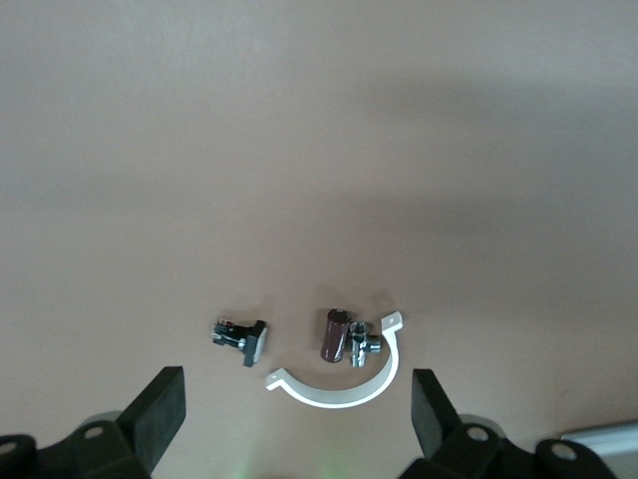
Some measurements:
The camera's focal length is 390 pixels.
Q1. More than 30 centimeters between the camera and pixel (182, 157)?
A1. yes

Q2. What margin of depth does pixel (416, 324) have over pixel (558, 202)? Report lengths in cm.
A2. 7 centimeters

Q3. How much distance lies between pixel (558, 202) and pixel (34, 346), point to point? Report lengths in cm.
A3. 67 centimeters

Q4. How far away does pixel (34, 346) sit from the point where this was shot? Report lengths in cm.
A4. 51 centimeters

